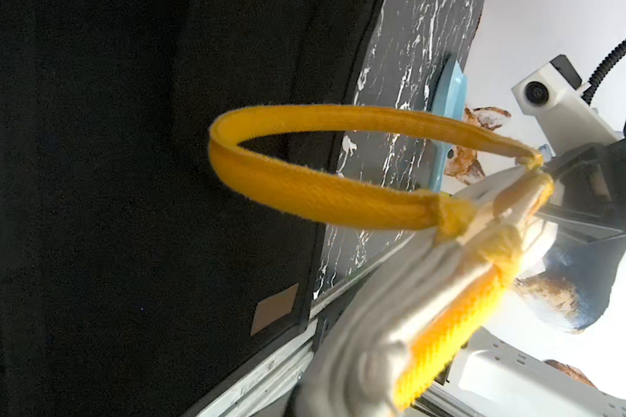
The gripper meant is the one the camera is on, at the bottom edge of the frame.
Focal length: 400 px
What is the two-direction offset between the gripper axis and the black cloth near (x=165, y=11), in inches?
To center the black cloth near (x=165, y=11) on the tool axis, the gripper moves 2.7 inches to the left and 2.7 inches up.

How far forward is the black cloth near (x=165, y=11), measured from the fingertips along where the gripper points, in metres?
Counting only the direction the gripper points, the black cloth near (x=165, y=11) is ahead of the jaw tips by 0.119 metres.

